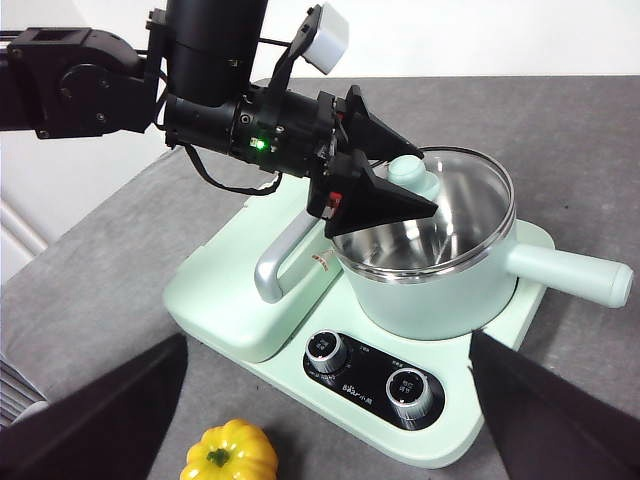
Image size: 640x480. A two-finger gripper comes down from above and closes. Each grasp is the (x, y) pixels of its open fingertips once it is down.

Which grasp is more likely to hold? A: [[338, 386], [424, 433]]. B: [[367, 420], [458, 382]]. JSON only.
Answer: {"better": "B", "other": "slips"}

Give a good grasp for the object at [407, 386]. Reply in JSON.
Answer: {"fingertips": [[365, 412], [457, 379]]}

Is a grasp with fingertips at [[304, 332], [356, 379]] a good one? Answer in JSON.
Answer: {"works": true}

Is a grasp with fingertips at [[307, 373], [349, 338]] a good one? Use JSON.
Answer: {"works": true}

